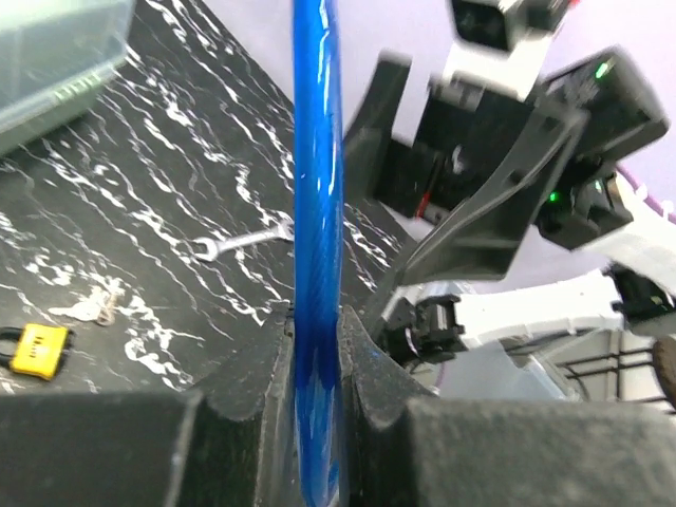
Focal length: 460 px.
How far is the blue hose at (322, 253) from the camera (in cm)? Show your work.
Real size: about 1.2 cm
Opposite edges: (294, 253), (341, 253)
Apparent size = 341 - 294 = 47 px
Depth = focal length * real size / apparent size = 460 * 1.2 / 47 = 11.7 cm
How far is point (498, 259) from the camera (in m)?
0.28
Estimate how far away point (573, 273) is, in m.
0.84
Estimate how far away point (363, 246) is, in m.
0.81
